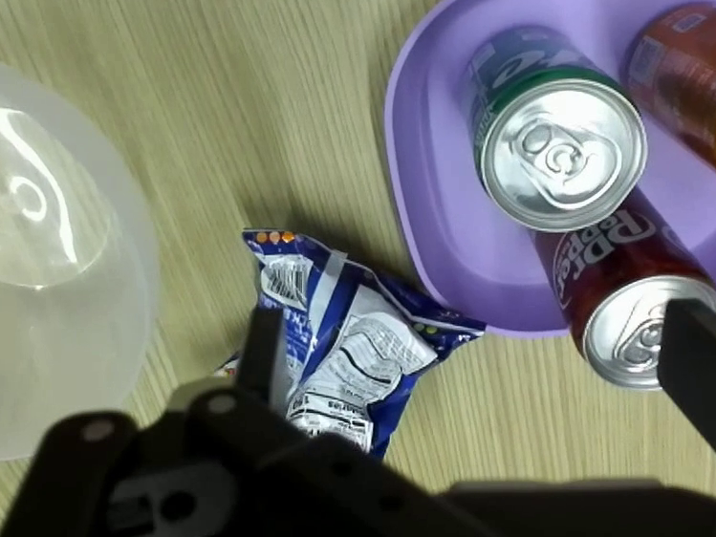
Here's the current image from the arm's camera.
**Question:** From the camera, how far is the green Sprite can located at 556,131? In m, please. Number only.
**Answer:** 0.243

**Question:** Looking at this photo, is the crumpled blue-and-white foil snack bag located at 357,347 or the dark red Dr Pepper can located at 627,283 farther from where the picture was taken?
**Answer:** crumpled blue-and-white foil snack bag

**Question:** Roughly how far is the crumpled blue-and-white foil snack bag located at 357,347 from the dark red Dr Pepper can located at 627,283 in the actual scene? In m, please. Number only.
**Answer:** 0.128

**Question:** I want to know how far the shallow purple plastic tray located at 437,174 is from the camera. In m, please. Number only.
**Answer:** 0.357

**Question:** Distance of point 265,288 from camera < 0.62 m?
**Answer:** Yes

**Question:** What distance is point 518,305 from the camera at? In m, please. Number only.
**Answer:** 0.384

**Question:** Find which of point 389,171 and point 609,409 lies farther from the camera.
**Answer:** point 609,409

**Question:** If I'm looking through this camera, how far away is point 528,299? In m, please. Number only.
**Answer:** 0.384

